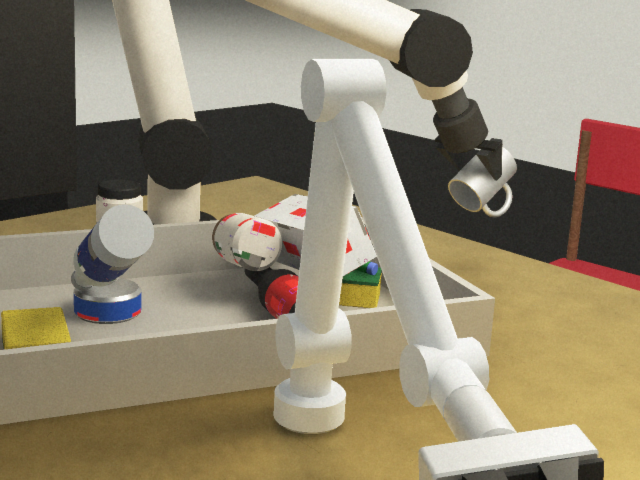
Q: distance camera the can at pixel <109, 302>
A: Around 4.4 feet
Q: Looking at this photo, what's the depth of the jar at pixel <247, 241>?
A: Around 4.6 feet
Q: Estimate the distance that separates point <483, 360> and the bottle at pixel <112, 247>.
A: Around 1.4 feet
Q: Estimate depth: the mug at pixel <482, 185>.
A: Around 5.7 feet
